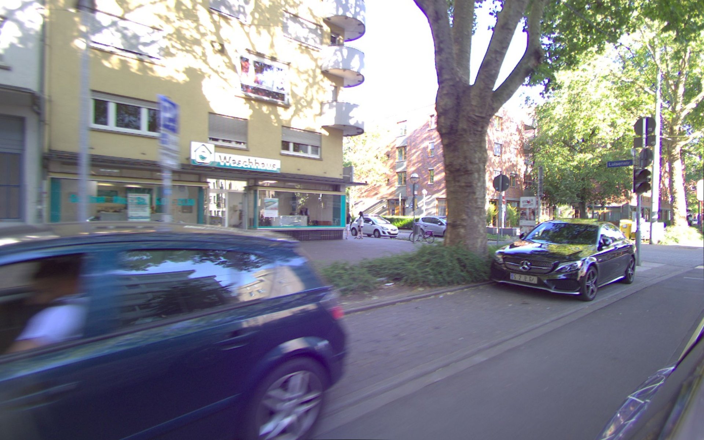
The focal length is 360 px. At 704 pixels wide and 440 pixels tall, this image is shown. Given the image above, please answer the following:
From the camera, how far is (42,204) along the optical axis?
11715 millimetres

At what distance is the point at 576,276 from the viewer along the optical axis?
6486mm

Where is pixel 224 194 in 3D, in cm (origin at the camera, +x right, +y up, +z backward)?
(-670, 114, -1995)

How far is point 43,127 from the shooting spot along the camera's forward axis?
1175 centimetres

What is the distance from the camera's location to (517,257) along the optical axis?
7.20 metres

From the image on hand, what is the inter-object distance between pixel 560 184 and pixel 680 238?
74.6 ft

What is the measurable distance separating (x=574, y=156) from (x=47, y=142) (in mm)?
47990

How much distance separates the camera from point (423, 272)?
7.46 metres

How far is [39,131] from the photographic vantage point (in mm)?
11584

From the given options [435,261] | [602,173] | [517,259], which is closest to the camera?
[517,259]

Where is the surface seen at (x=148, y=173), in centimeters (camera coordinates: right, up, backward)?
(-905, 185, -1654)

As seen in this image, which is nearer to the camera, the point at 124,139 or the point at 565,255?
the point at 565,255

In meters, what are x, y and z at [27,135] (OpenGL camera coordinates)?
(-10.14, 2.46, -11.55)

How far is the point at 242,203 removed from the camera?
17.6 metres

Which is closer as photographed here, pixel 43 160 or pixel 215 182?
pixel 43 160

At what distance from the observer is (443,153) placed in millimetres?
8460

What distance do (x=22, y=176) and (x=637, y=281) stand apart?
17.7 meters

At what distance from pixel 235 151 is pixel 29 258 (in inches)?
597

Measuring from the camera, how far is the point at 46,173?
1181 cm

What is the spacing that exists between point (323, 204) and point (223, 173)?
22.0 ft

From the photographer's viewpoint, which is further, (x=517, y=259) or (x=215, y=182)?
(x=215, y=182)

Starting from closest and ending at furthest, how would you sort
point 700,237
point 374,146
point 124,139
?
point 124,139 < point 700,237 < point 374,146

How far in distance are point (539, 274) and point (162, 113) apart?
261 inches
